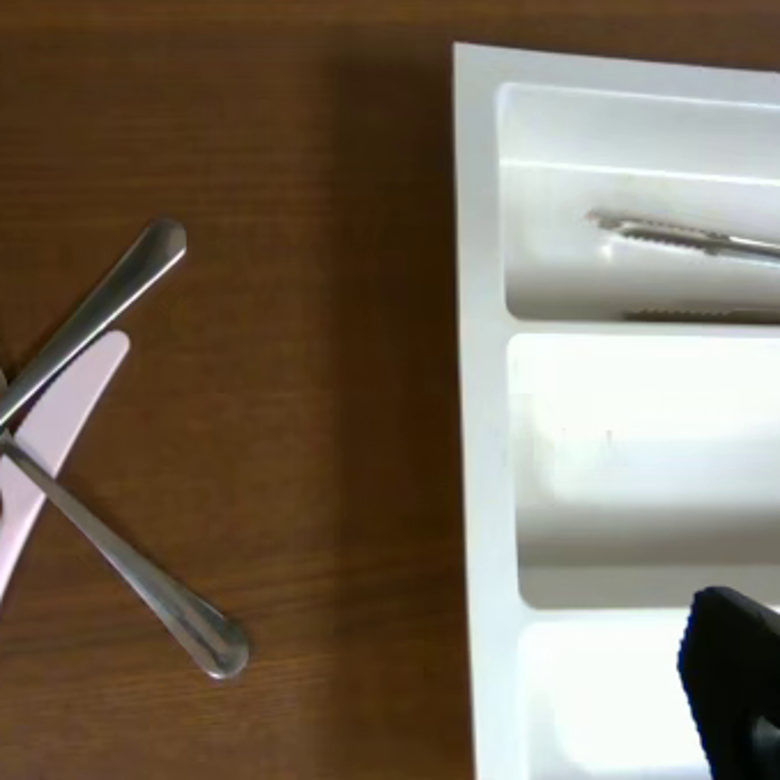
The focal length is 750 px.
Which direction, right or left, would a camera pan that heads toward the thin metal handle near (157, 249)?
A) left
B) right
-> A
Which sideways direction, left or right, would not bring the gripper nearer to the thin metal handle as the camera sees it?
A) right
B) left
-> A
